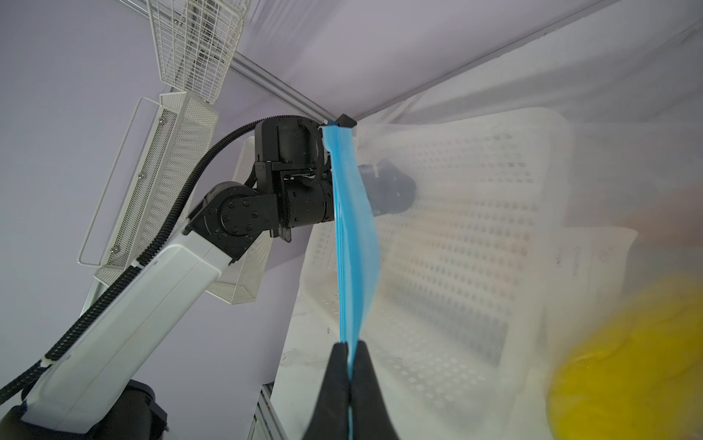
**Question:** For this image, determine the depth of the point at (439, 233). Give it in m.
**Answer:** 0.362m.

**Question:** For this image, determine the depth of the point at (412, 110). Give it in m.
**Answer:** 0.488m.

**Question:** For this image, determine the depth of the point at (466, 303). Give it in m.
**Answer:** 0.306m.

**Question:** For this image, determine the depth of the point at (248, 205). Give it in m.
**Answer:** 0.247m.

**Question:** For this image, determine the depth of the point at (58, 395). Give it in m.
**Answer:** 0.200m.

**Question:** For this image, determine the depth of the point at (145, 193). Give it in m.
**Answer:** 0.498m.

